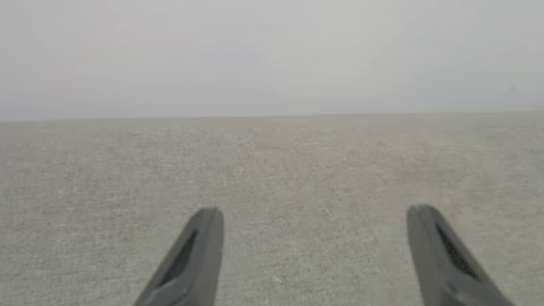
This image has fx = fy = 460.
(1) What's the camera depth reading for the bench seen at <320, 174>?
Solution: Around 283 mm
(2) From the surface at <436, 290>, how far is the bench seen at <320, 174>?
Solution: Around 203 mm
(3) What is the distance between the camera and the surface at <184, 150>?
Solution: Around 298 mm
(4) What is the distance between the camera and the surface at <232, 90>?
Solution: Around 514 mm
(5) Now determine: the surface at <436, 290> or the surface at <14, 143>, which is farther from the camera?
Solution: The surface at <14, 143>
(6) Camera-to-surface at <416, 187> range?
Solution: Around 277 mm
